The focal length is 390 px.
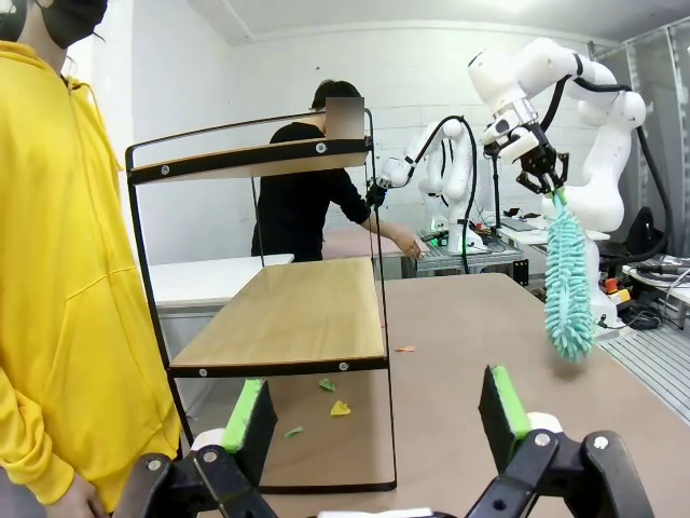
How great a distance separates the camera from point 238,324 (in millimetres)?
418

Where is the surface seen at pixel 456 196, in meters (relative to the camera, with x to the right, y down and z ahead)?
(0.541, -0.428, 1.956)

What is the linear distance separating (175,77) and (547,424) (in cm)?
269.4

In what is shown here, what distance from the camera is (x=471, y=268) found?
6.497 feet

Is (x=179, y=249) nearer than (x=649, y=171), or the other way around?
(x=179, y=249)

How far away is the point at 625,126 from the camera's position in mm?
723

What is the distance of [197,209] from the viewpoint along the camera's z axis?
2460 mm

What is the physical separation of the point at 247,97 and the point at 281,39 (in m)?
0.668

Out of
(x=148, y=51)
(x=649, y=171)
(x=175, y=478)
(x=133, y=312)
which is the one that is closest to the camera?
(x=175, y=478)

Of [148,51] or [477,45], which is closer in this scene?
[148,51]

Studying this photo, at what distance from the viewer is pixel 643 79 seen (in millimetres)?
2489

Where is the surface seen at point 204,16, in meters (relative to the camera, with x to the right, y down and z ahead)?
(-1.206, -2.124, 2.497)

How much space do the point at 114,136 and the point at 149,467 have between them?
2.060 metres

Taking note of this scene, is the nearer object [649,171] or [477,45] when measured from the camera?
[649,171]

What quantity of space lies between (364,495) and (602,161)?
0.893 meters

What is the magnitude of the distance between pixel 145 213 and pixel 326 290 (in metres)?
1.696

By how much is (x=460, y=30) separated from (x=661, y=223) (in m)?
2.645

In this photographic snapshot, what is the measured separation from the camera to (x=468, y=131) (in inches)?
73.02

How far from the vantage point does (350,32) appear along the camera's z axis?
125.55 inches

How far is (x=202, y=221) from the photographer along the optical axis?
2.531 metres

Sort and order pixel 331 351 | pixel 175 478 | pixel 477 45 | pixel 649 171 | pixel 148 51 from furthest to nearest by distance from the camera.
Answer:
pixel 477 45 → pixel 649 171 → pixel 148 51 → pixel 331 351 → pixel 175 478

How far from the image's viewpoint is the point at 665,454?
1.005ft

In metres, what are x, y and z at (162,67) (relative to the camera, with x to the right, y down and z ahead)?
(-1.151, -1.275, 1.914)
